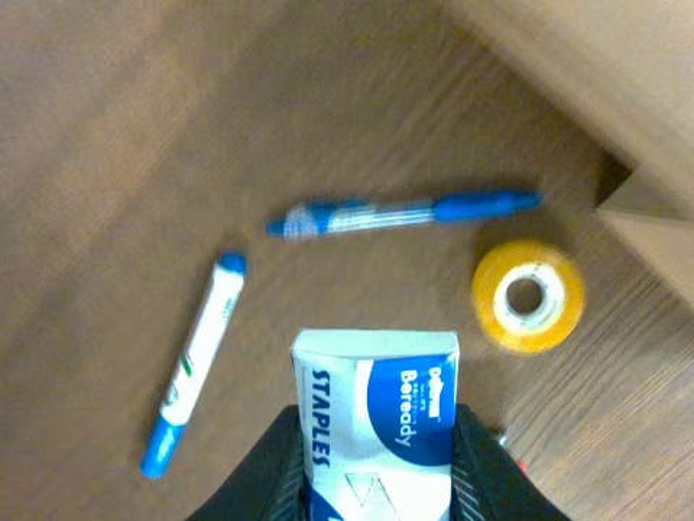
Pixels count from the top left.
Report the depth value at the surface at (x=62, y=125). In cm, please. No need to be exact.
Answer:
26 centimetres
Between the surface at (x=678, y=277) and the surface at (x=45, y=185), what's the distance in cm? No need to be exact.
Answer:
34 centimetres
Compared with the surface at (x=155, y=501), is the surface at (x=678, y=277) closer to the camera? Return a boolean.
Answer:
true
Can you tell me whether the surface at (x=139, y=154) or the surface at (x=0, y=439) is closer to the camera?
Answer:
the surface at (x=139, y=154)
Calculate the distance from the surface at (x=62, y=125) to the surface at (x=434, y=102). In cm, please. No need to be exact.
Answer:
20 centimetres
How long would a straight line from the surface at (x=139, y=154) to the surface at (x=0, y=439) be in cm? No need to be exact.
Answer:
20 centimetres
